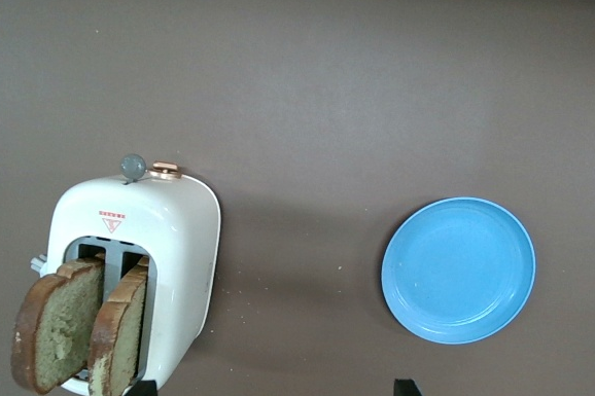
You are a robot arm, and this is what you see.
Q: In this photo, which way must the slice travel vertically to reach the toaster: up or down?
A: up
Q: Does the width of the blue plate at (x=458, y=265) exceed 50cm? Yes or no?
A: no
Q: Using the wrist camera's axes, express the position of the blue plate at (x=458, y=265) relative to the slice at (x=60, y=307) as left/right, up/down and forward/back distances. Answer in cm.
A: 40.9cm right, 2.0cm up and 19.9cm forward
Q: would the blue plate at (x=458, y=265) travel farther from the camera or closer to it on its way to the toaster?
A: closer
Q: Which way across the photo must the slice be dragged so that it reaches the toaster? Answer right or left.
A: right
